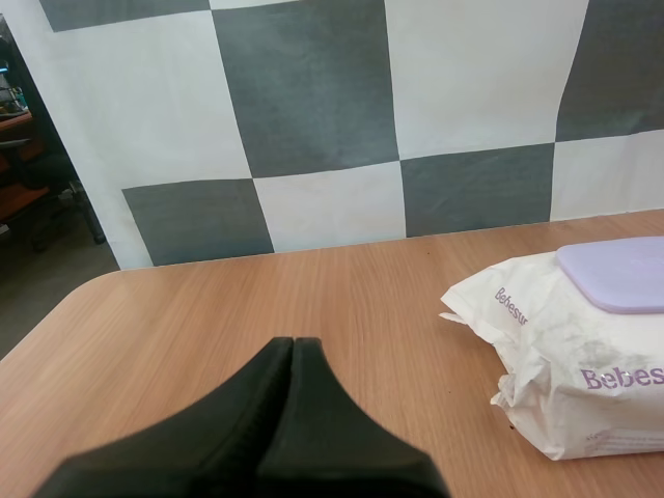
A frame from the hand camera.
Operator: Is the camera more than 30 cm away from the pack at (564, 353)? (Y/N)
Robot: N
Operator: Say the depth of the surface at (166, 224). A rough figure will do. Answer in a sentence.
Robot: In camera coordinates, the surface at (166, 224) has a depth of 46 cm.
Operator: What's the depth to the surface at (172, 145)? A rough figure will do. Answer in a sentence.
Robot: The camera's distance to the surface at (172, 145) comes out to 41 cm.
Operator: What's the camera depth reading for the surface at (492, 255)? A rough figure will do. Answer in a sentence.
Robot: The surface at (492, 255) has a depth from the camera of 39 cm.
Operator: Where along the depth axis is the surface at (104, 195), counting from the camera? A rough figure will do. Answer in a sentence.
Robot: The camera depth at the surface at (104, 195) is 45 cm.
